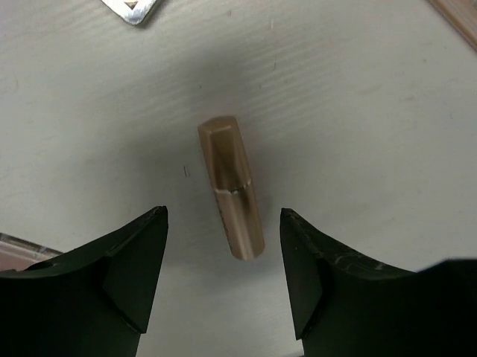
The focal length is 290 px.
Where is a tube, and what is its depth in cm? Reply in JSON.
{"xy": [233, 190], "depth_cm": 15.1}
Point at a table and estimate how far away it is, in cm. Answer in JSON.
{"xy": [373, 111], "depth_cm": 15.5}
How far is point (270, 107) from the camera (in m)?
0.15
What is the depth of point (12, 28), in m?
0.12
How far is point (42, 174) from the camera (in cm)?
15.0
